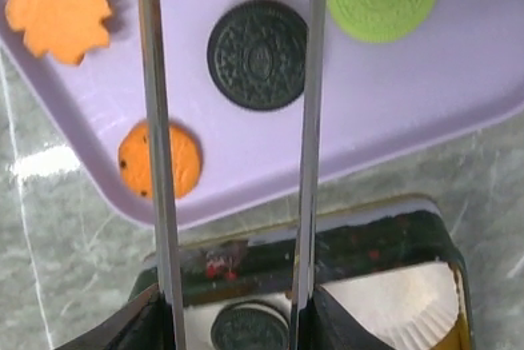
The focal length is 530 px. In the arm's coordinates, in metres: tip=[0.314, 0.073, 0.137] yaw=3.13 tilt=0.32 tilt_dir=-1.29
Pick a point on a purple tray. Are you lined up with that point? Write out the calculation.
Purple tray: at (490, 48)
Going straight down, the gripper lands at: (271, 135)
Gap right in the image ≈ 0.093 m
Gap up in the image ≈ 0.042 m
Image right, in the arm's axes = (cos(yaw), sin(yaw)) = (cos(3.13), sin(3.13)) = (-1.000, 0.012)
Image up, in the arm's axes = (-sin(yaw), cos(yaw)) = (-0.012, -1.000)
Move = gap right × image right + gap up × image up = 0.093 × (-1.000, 0.012) + 0.042 × (-0.012, -1.000) = (-0.094, -0.041) m
Target = tip + move = (0.314, 0.073) + (-0.094, -0.041) = (0.220, 0.032) m
Length of the move = √((-0.094)² + (-0.041)²) = 0.103 m
Lined up (within 0.02 m)? 0.103 ≥ 0.02, so no
